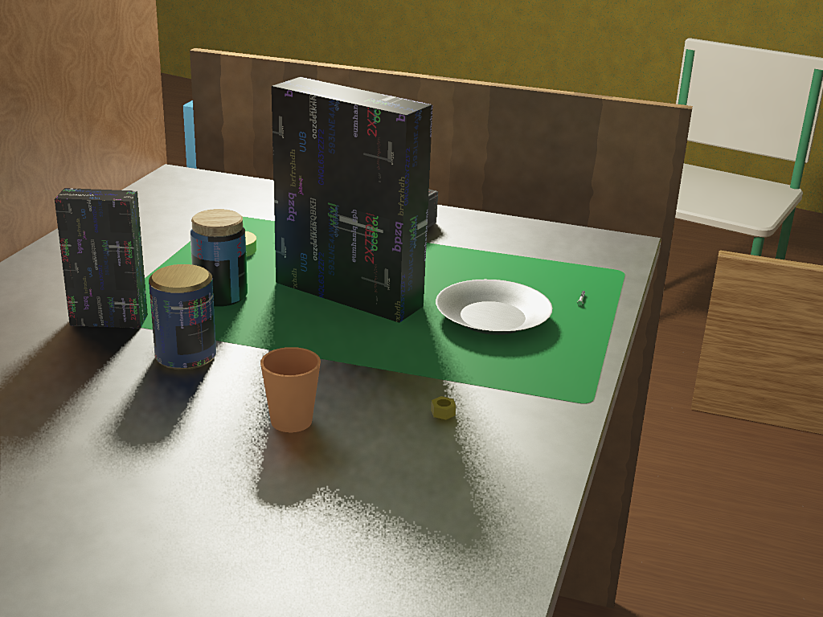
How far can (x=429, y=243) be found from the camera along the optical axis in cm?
166.3

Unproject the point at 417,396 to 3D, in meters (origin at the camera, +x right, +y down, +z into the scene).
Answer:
(0.007, 0.103, 1.253)

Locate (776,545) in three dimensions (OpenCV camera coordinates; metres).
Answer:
(0.829, 0.539, 2.429)

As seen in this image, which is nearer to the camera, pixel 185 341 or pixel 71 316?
pixel 185 341

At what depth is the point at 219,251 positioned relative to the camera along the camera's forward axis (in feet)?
4.592

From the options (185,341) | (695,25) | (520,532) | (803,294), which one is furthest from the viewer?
(695,25)

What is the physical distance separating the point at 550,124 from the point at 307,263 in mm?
587

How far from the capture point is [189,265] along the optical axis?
1295 millimetres

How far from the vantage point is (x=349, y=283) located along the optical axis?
144.0 cm

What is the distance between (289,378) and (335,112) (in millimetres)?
387

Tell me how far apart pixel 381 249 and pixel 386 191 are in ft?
0.267

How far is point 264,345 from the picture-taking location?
4.423 ft

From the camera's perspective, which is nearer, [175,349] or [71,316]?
[175,349]

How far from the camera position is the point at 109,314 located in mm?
1369

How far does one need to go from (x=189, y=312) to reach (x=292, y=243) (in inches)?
10.04

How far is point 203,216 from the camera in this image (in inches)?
55.84

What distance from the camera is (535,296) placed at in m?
1.462

